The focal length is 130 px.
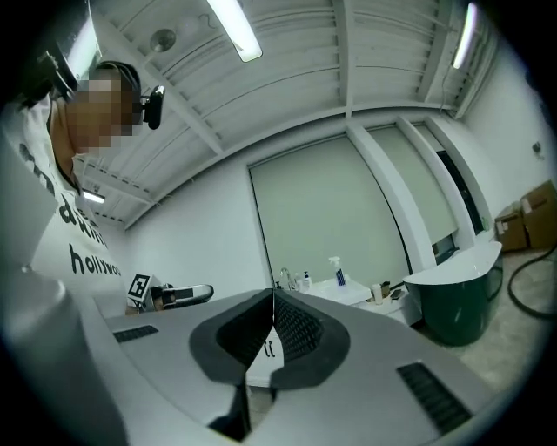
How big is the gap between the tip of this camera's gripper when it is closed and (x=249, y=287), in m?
1.342

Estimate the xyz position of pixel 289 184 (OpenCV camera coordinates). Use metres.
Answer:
(0.153, -0.513, 1.624)

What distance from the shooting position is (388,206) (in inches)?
48.86

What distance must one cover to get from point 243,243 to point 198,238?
0.711 meters

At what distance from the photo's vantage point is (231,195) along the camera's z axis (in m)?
1.623

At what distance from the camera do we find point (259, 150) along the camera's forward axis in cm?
168.1

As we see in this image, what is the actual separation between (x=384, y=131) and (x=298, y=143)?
4.480 feet

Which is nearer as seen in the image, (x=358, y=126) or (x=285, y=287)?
(x=285, y=287)

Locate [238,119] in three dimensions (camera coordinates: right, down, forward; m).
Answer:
(-0.497, -1.359, 1.406)

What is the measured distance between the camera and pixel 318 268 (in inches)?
51.90

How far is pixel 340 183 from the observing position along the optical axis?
145.2 centimetres

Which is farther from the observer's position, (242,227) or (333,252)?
(242,227)

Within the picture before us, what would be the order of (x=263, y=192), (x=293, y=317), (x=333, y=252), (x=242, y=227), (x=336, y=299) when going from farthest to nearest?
(x=263, y=192) → (x=242, y=227) → (x=333, y=252) → (x=336, y=299) → (x=293, y=317)

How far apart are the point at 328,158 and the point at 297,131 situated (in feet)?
1.889

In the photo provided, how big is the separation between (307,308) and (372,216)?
1.596 m

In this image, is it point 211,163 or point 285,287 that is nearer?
point 285,287

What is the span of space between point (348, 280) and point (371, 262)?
472 mm

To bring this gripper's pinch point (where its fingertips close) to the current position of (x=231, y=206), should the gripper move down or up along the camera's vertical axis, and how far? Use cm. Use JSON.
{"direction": "up", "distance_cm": 28.4}

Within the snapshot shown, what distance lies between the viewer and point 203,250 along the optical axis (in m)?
1.546

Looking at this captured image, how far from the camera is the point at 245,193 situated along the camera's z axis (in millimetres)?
1560

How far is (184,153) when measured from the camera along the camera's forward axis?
158.5cm

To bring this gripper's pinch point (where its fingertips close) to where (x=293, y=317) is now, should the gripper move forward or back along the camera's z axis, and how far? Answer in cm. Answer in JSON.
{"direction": "back", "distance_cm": 2.9}

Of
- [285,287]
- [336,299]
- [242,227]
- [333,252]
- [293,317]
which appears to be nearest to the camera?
[293,317]

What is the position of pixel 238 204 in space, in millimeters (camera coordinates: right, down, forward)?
(-466, -247, 1552)

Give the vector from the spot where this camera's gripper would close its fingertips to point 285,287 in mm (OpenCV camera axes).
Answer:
(89, 546, 1069)

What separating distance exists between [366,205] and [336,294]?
110.2 centimetres

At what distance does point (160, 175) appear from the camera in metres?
1.756
